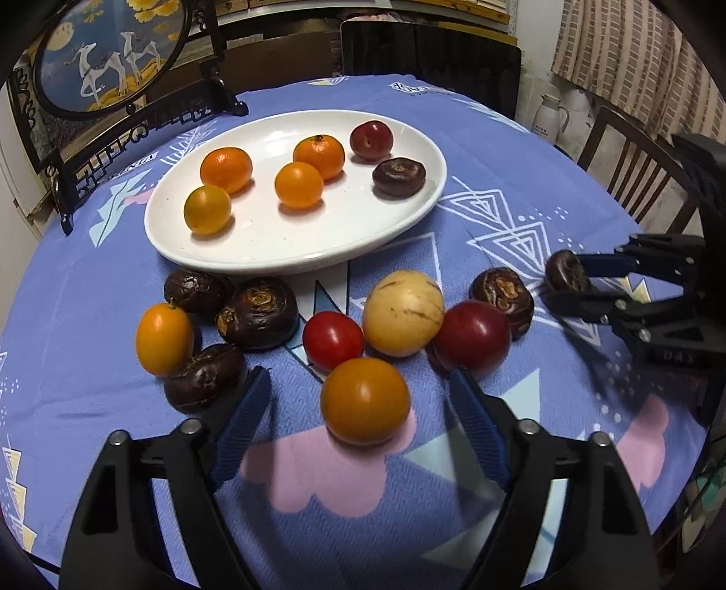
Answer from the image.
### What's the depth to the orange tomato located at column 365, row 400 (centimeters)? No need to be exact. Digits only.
10

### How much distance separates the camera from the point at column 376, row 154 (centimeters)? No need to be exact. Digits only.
23

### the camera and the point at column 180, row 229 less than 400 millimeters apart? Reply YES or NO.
YES.

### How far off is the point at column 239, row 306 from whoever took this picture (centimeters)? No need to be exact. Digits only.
13

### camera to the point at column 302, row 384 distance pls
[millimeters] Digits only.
133

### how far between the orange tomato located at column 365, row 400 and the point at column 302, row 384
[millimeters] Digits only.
48

